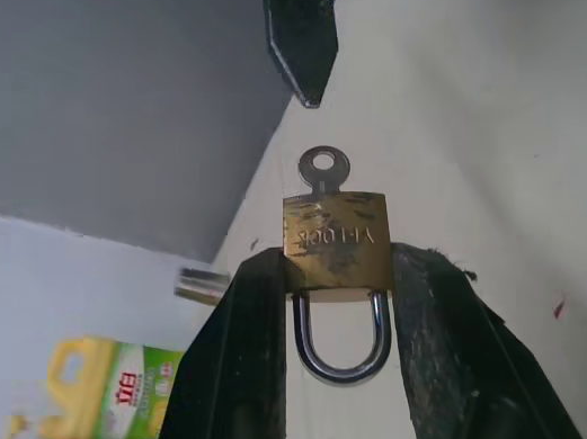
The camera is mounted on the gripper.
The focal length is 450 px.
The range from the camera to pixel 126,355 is 22.0 in.
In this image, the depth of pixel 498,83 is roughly 8.9 in.
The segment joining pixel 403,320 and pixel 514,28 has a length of 8.0 in.
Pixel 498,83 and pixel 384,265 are 7.0 in apart.
